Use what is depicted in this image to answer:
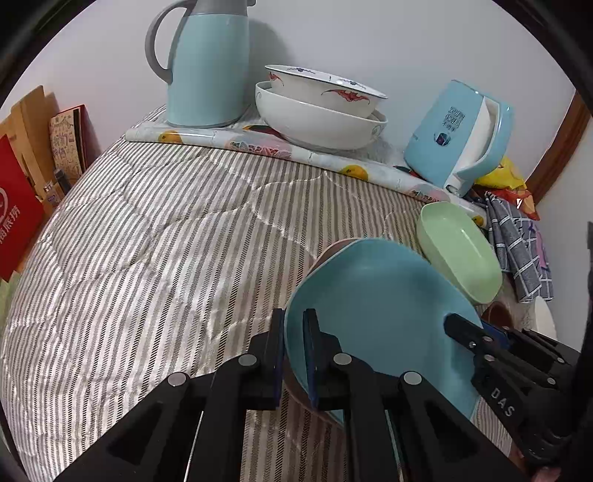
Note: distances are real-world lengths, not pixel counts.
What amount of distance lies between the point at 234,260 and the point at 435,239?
0.804ft

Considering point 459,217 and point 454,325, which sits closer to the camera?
point 454,325

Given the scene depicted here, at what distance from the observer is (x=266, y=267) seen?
18.0 centimetres

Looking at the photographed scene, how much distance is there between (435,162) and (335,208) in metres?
0.220

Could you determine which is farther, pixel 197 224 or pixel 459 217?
pixel 459 217

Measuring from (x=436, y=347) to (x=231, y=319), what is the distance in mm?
158

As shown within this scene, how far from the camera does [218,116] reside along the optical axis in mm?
275

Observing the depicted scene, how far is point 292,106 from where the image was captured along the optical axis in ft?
0.692

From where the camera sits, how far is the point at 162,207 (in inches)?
7.60

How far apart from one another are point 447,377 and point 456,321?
1.72 inches

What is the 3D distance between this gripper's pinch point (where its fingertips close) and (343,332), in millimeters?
35

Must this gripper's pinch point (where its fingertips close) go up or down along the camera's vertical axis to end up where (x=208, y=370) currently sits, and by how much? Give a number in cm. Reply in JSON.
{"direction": "down", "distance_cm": 3.9}

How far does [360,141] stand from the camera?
250 millimetres

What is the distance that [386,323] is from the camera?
0.148m

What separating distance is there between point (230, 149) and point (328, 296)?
0.222 meters

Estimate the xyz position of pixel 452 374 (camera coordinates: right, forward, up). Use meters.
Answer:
(0.121, 0.123, -0.088)

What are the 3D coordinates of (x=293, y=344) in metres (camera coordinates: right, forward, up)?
(0.001, 0.110, -0.044)

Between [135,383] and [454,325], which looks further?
[454,325]

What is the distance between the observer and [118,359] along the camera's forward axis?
11.3 cm

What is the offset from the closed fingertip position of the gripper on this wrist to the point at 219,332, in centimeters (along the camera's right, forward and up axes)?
(-5.0, 1.5, -1.7)

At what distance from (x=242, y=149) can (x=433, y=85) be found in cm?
39.5

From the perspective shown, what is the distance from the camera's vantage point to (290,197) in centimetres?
23.2

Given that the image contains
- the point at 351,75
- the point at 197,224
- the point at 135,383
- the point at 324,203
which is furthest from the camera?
the point at 351,75

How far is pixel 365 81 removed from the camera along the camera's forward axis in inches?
12.24

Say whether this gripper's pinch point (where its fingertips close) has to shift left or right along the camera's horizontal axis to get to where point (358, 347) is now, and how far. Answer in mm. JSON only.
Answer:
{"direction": "right", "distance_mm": 43}

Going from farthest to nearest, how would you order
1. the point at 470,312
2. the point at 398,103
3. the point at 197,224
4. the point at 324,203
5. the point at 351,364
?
the point at 398,103, the point at 324,203, the point at 197,224, the point at 470,312, the point at 351,364

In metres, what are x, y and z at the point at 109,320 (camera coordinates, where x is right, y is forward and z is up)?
(-0.137, 0.125, -0.047)
